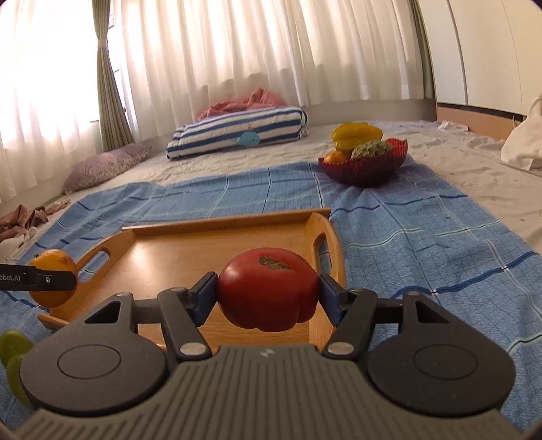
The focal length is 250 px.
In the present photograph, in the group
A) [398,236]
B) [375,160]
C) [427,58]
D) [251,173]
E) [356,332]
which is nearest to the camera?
[356,332]

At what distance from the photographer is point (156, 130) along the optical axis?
165.8cm

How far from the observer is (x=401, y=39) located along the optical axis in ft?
3.941

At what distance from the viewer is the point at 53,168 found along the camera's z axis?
42.36 inches

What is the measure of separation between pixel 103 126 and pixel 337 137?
5.446 ft

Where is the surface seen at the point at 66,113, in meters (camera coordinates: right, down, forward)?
(-1.280, -0.648, 1.121)

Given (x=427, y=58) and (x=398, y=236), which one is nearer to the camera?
(x=398, y=236)

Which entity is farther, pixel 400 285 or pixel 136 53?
pixel 136 53

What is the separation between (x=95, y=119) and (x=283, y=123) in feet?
4.551

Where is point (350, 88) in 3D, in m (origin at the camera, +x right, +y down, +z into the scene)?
(0.536, -0.819, 1.430)

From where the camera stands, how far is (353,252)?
28.9 cm

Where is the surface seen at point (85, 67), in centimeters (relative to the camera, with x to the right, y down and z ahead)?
(-132.3, -107.3, 122.7)

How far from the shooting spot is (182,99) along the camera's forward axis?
60.89 inches

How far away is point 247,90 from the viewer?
1.530 m

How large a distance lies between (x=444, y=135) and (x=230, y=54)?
1.369m

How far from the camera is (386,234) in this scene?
31.1 centimetres

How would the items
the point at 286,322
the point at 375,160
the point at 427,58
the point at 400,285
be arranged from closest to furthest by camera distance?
the point at 286,322, the point at 400,285, the point at 375,160, the point at 427,58

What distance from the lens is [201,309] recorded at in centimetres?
9.7

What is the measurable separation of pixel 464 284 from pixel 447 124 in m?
1.133

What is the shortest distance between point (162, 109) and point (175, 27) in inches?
24.76

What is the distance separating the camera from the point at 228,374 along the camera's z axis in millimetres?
47

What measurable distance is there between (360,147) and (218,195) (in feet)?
1.070

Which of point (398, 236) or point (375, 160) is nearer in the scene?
point (398, 236)
